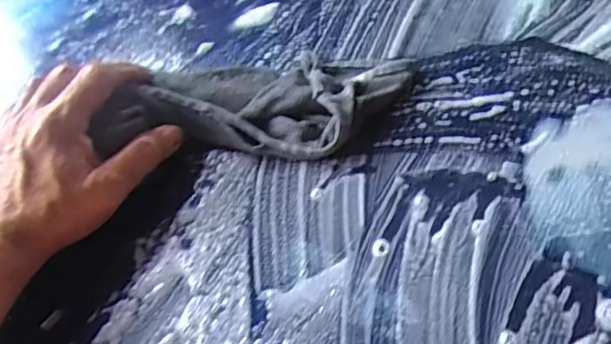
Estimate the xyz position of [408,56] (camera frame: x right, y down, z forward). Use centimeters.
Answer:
(8.0, -9.0, 43.6)

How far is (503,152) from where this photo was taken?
1.218 feet

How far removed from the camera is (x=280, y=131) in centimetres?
39.6

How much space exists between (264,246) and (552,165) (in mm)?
193

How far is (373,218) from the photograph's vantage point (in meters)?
0.360

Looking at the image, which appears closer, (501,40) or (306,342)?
(306,342)

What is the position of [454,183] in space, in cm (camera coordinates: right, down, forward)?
(9.7, 0.7, 36.6)

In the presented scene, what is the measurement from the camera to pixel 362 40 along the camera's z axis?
45.4 cm

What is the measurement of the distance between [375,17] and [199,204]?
0.706 ft

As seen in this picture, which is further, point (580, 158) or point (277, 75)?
point (277, 75)

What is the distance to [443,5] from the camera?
18.13 inches

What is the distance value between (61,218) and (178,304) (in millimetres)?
97

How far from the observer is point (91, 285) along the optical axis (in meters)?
0.382

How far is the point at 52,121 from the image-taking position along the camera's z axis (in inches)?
14.95

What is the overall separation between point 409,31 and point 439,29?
0.078ft

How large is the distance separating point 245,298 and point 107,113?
0.524 feet

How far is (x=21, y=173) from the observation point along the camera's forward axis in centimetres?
37.8

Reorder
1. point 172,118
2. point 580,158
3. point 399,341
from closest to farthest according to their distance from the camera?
point 399,341, point 580,158, point 172,118

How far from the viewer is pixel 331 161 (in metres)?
0.390

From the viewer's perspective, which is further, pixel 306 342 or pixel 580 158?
pixel 580 158

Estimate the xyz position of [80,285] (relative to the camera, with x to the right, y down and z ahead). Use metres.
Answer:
(-0.154, 0.078, 0.382)

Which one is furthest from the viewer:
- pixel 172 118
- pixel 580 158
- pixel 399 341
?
pixel 172 118

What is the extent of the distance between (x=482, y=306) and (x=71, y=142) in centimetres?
28.2
